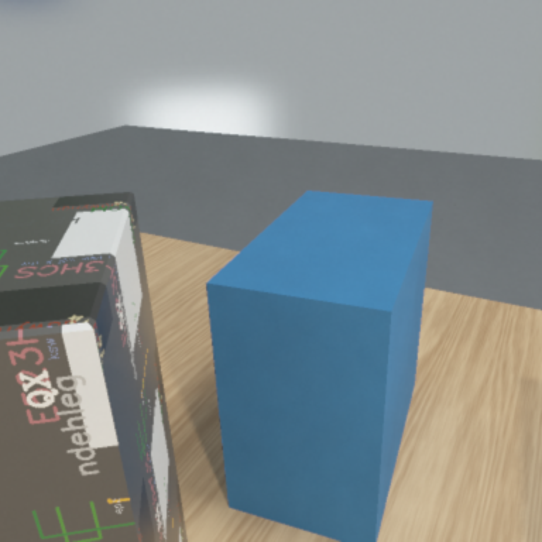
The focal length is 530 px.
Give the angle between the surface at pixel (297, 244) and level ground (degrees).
0
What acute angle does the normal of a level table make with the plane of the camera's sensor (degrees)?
26
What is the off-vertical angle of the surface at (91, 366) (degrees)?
0
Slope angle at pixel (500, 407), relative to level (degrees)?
0
